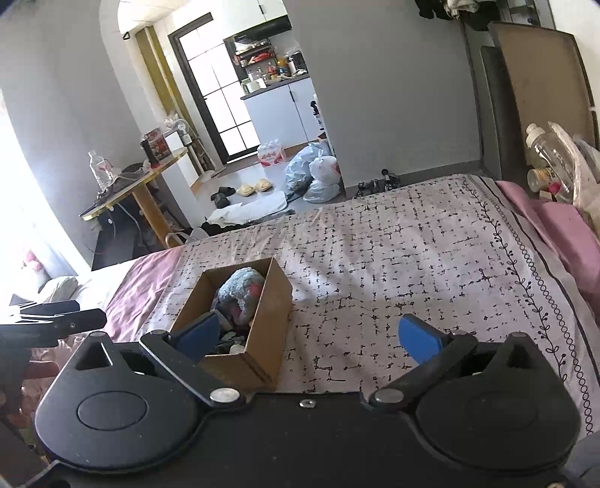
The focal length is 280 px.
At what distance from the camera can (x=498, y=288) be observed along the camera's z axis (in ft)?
1.23

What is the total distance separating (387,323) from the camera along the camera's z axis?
416 mm

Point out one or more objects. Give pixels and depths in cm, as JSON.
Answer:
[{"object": "blue plush", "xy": [240, 291], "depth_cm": 43.2}, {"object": "yellow-edged table", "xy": [131, 187], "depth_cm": 86.5}, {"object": "box", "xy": [270, 318], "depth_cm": 40.3}]

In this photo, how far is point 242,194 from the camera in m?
2.33

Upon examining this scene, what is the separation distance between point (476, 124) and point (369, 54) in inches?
30.36

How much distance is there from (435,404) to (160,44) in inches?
157.51

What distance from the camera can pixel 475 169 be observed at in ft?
4.94

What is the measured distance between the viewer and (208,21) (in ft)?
7.57

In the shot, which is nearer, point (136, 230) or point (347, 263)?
point (347, 263)

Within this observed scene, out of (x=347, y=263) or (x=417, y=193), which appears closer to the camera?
(x=347, y=263)

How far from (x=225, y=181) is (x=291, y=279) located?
2578 millimetres

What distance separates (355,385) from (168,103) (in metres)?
3.62

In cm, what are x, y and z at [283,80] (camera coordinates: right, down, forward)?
(-24.3, -167.5, 242.2)

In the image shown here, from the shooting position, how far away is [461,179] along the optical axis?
0.64m

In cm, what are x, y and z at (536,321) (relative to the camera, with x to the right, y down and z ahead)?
(32.6, 10.4, 29.0)

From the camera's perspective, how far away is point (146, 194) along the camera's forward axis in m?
1.11

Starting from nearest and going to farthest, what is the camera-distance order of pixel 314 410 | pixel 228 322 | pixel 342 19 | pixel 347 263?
pixel 314 410 → pixel 228 322 → pixel 347 263 → pixel 342 19

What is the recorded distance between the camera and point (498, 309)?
1.125ft
